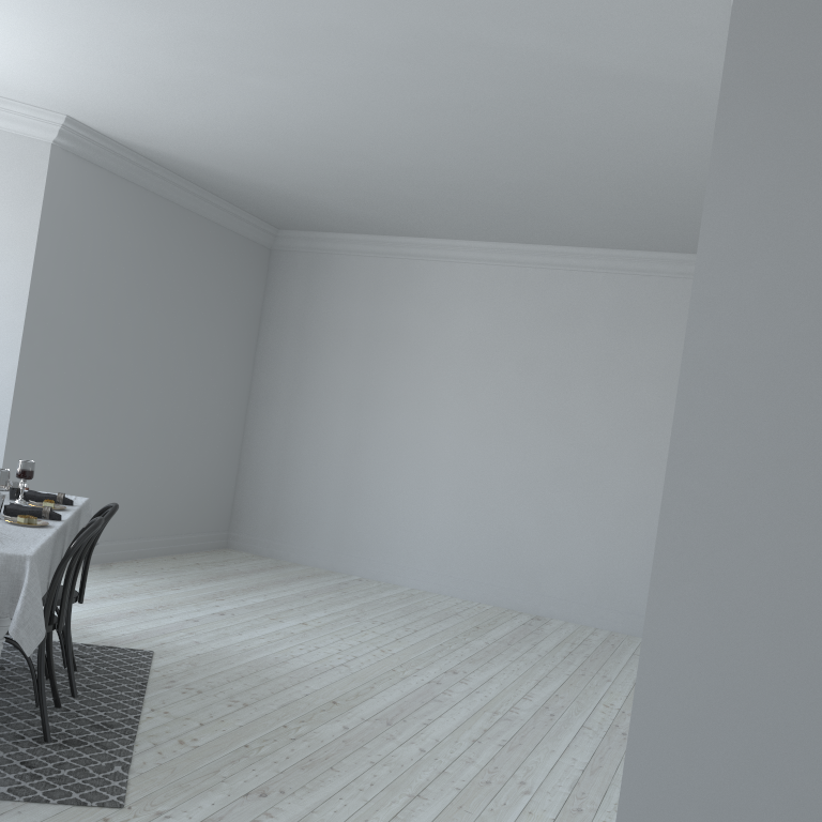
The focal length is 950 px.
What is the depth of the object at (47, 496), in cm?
489.1
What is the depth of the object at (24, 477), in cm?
467.2
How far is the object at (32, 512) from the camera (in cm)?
429.8
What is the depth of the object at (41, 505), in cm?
465.8
